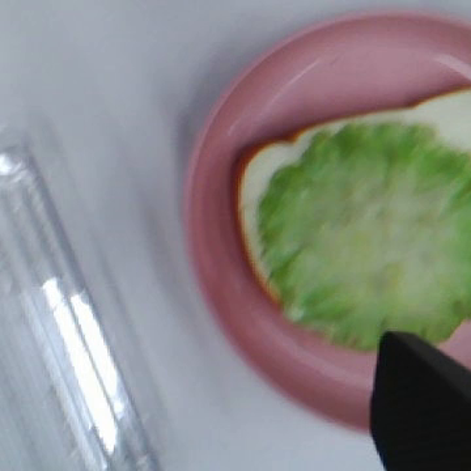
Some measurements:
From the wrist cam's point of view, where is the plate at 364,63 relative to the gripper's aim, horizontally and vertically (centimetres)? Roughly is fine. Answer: I'd say 10 cm to the right and 3 cm up.
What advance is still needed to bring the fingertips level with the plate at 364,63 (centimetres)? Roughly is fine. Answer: 23 cm ahead.
